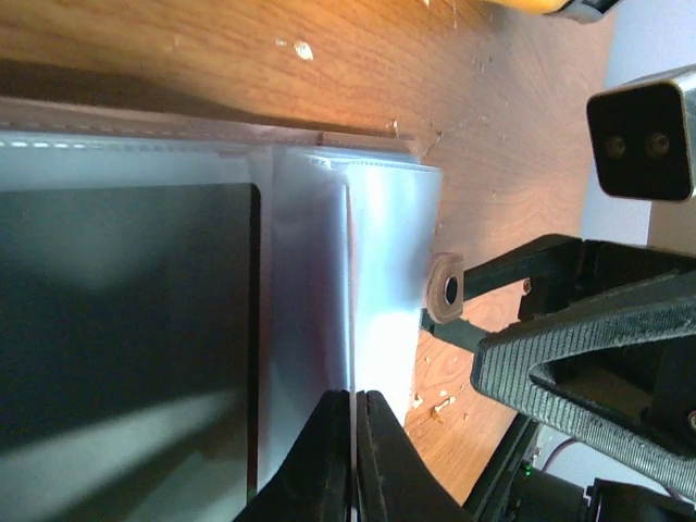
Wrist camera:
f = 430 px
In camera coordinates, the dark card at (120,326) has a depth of 0.073 m.
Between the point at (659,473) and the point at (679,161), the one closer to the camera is the point at (659,473).
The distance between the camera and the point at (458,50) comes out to 0.170 m.
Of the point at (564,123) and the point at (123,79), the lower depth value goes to the point at (123,79).
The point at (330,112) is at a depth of 0.111 m.
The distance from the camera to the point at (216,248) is 0.086 m.
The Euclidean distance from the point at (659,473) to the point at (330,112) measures 0.134 m.
